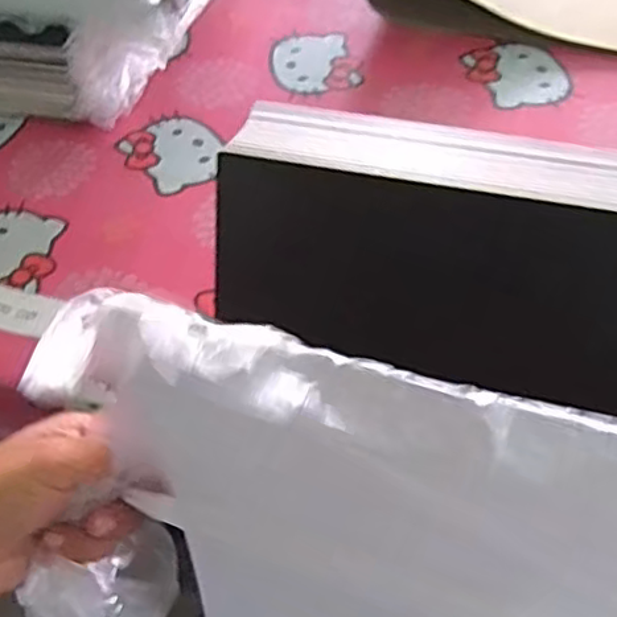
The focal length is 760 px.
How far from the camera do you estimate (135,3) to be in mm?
530

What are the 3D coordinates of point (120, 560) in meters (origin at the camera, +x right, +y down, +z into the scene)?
(-0.103, 0.136, 0.411)

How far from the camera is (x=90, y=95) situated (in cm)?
56.9

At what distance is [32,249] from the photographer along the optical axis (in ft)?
1.711

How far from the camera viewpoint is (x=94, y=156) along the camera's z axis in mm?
576

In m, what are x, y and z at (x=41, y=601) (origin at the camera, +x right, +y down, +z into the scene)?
(-0.116, 0.126, 0.325)

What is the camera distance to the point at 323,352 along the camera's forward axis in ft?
0.677

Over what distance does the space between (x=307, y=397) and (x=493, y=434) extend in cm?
4.7

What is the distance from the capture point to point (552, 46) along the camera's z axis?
626mm

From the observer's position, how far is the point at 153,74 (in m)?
0.616

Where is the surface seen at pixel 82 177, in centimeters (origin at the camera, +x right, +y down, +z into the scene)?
(-17.2, -9.9, 56.4)

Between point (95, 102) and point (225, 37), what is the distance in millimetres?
150

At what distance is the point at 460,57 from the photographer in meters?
0.619

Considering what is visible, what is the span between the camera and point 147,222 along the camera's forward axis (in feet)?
1.770

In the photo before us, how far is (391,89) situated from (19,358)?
348mm
